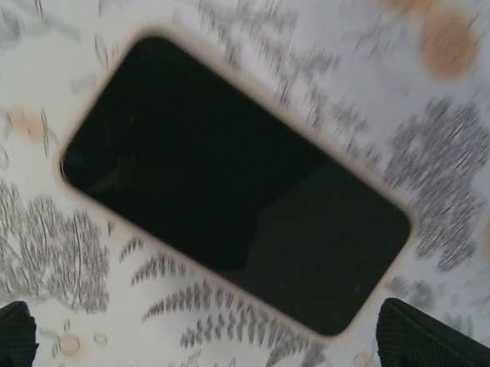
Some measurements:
tool-frame move to the beige phone case at (238, 184) ... right 12 millimeters, up 13 millimeters, forward 63 millimeters
